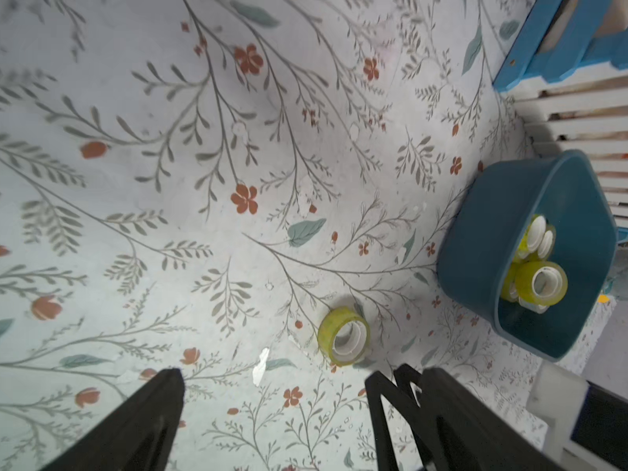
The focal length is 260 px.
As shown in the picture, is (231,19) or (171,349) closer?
(231,19)

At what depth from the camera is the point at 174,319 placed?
16.6 centimetres

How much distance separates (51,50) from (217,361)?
0.18 metres

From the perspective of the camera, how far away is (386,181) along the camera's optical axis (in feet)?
0.73

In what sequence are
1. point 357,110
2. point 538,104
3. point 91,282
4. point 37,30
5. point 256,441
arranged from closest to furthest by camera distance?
point 37,30
point 91,282
point 357,110
point 256,441
point 538,104

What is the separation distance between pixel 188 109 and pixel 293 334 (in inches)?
6.47

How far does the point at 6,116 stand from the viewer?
0.370ft

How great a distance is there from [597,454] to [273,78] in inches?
10.65

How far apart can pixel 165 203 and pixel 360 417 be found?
0.877 ft

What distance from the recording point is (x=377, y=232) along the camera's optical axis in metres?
0.23

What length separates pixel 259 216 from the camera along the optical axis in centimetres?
17.6

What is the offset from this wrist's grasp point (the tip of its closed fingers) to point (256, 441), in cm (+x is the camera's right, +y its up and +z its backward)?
(-4.6, -11.1, -12.4)

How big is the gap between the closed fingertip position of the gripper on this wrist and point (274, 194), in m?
0.11

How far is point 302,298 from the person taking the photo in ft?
0.68

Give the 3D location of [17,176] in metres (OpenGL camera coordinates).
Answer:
(-0.137, 0.026, -0.119)

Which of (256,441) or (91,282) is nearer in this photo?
(91,282)

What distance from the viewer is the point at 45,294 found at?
13.3 cm

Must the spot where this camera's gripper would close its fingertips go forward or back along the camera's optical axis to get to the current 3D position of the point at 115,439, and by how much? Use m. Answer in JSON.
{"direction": "back", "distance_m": 0.034}

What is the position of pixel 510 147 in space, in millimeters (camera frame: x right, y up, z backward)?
(220, 93, -299)

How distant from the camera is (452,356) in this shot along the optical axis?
13.37 inches

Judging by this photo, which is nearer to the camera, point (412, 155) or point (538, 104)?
point (412, 155)

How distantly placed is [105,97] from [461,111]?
0.886 feet

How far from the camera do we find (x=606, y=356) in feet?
2.18

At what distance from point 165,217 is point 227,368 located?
0.363 ft

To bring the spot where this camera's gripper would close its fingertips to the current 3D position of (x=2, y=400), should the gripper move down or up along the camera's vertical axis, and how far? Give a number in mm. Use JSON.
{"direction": "down", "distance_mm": 32}

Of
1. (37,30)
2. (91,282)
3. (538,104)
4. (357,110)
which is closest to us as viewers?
(37,30)

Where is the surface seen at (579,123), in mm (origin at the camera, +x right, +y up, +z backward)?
(263, 103, -265)
